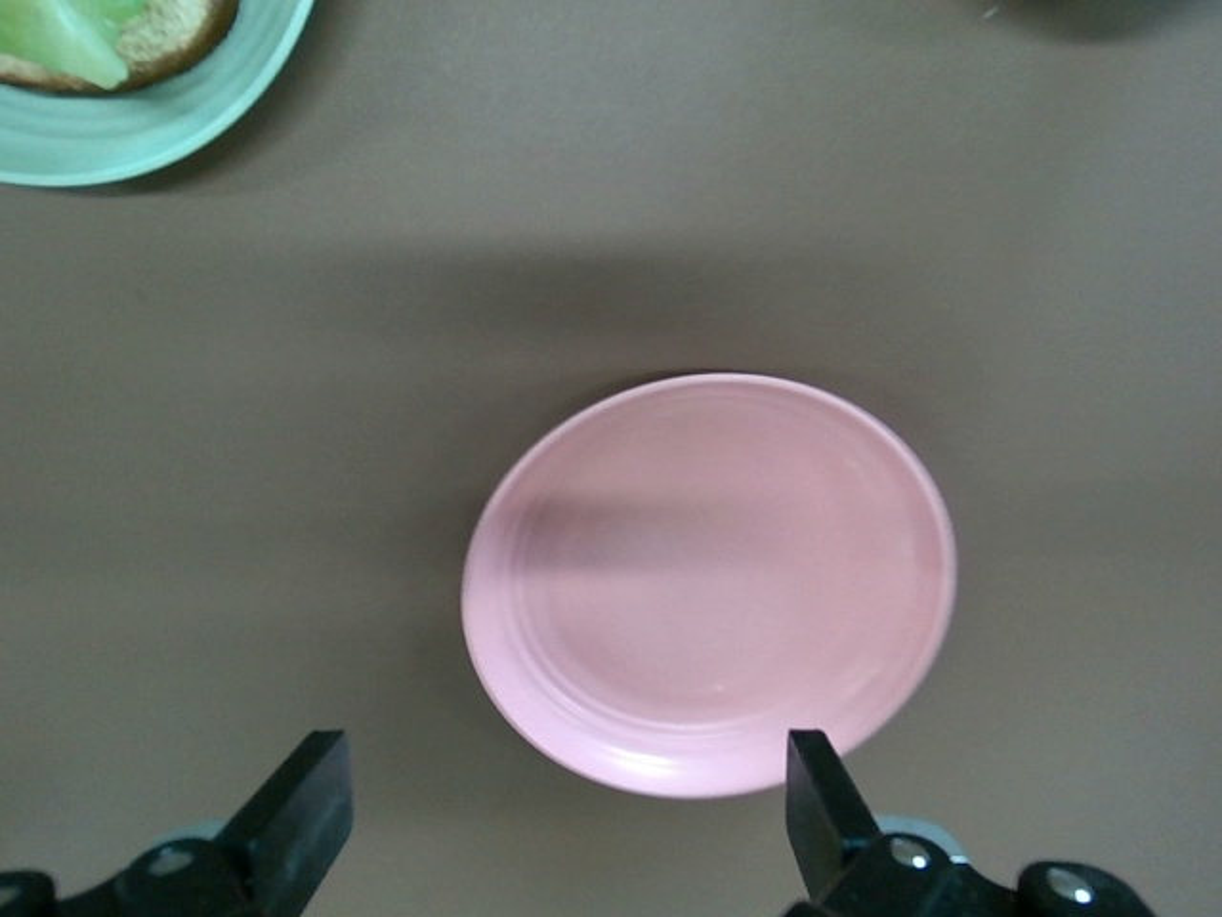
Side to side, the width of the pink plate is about 19.8 cm.
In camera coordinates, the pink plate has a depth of 32.2 cm.
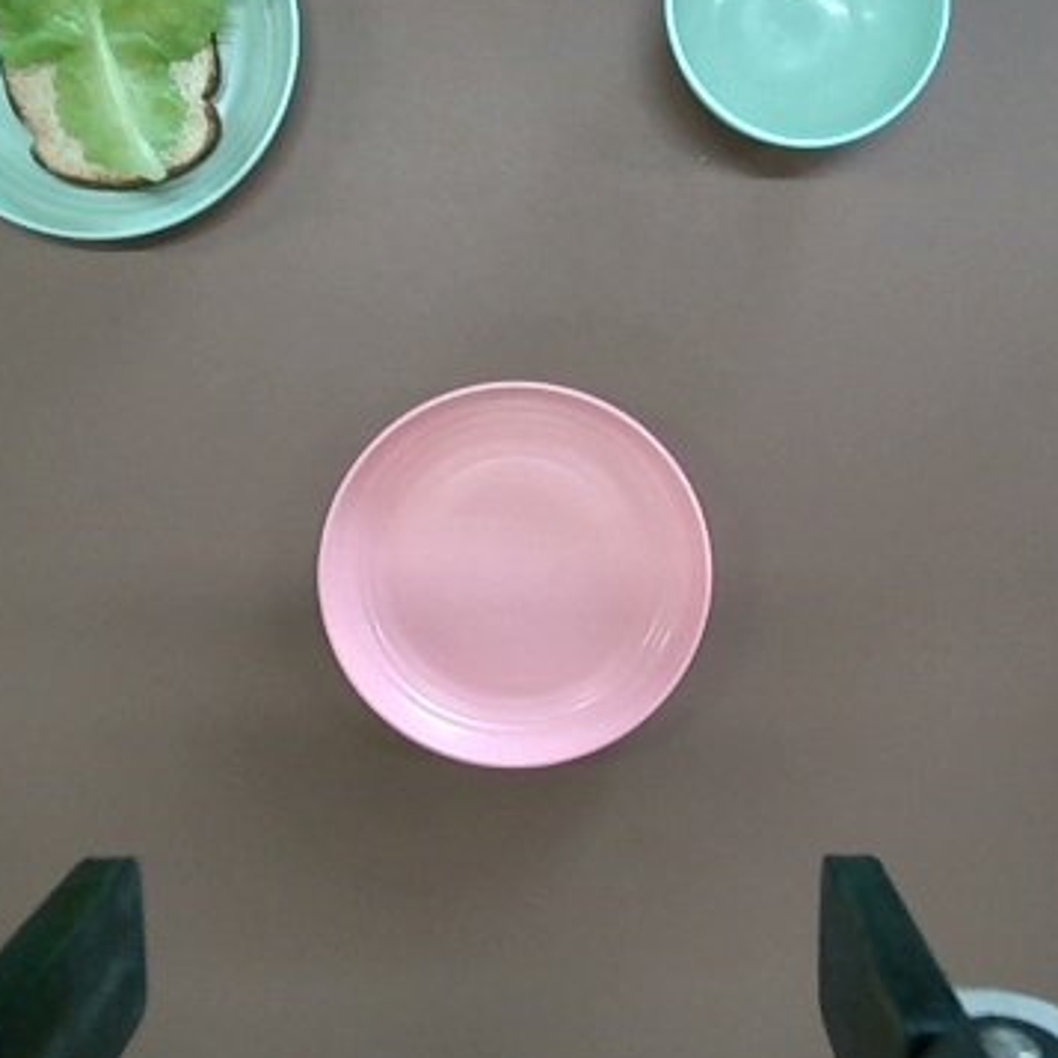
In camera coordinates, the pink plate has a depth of 60.1 cm.
